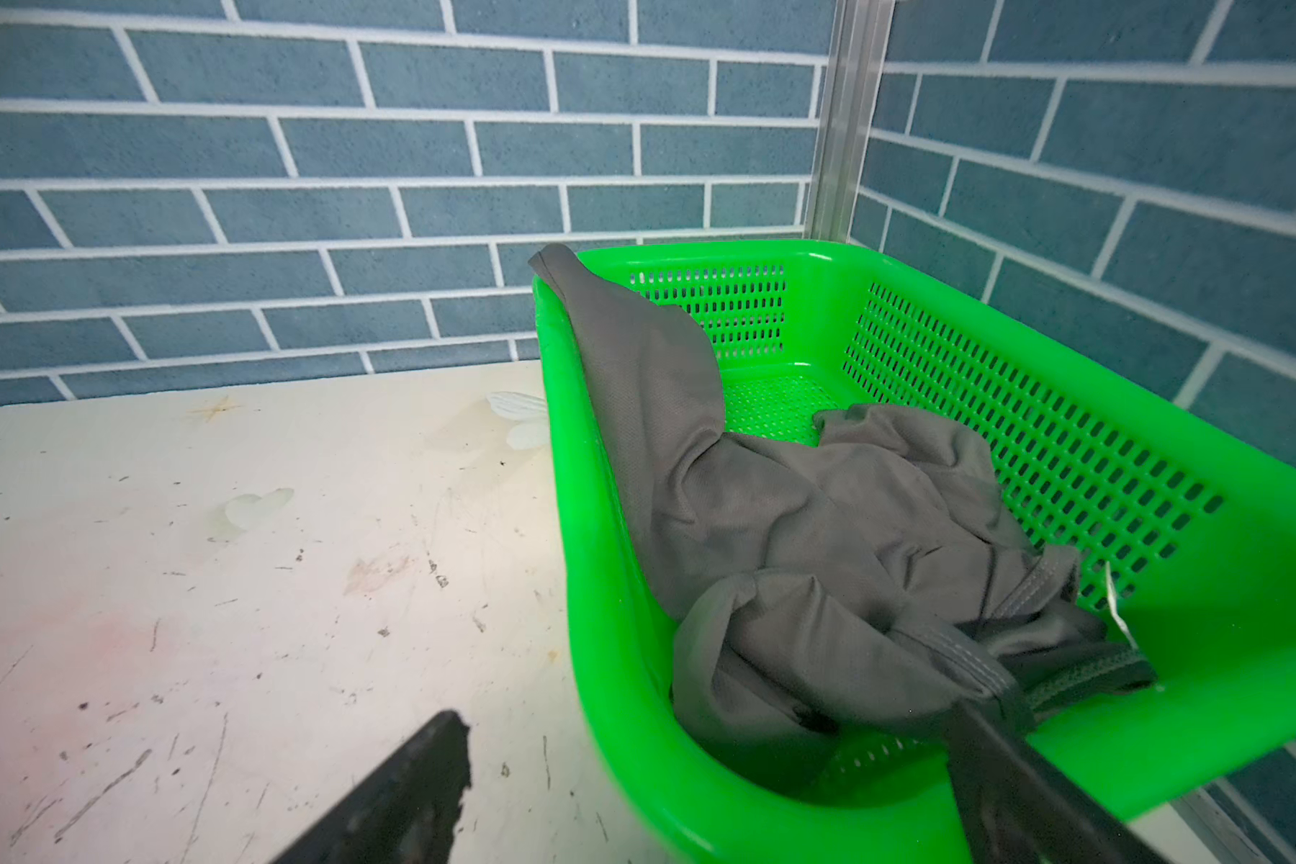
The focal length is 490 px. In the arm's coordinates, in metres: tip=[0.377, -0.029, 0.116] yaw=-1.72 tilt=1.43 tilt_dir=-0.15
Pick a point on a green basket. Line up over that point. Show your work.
Green basket: at (1241, 556)
Spot straight below the gripper: (692, 761)
Error right in the picture ≈ 0.206 m
Error up in the picture ≈ 0.077 m
Picture right, in the arm's axes = (cos(yaw), sin(yaw)) = (cos(-1.72), sin(-1.72)) = (-0.149, -0.989)
Picture up, in the arm's axes = (-sin(yaw), cos(yaw)) = (0.989, -0.149)
Move = error right * picture right + error up * picture up = 0.206 * (-0.149, -0.989) + 0.077 * (0.989, -0.149) = (0.045, -0.215) m
New position = tip + move = (0.377, -0.029) + (0.045, -0.215) = (0.422, -0.244) m
Length of the move = sqrt(0.045^2 + (-0.215)^2) = 0.220 m
Lined up already (within 0.02 m)? 0.220 >= 0.02, so no
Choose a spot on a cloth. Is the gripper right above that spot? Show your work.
Cloth: at (857, 586)
Spot straight below the gripper: (692, 761)
Error right in the picture ≈ 0.073 m
Error up in the picture ≈ 0.094 m
Picture right, in the arm's axes = (cos(yaw), sin(yaw)) = (cos(-1.72), sin(-1.72)) = (-0.149, -0.989)
Picture up, in the arm's axes = (-sin(yaw), cos(yaw)) = (0.989, -0.149)
Move = error right * picture right + error up * picture up = 0.073 * (-0.149, -0.989) + 0.094 * (0.989, -0.149) = (0.082, -0.086) m
New position = tip + move = (0.377, -0.029) + (0.082, -0.086) = (0.459, -0.115) m
Length of the move = sqrt(0.082^2 + (-0.086)^2) = 0.119 m
Lined up (within 0.02 m)? 0.119 >= 0.02, so no
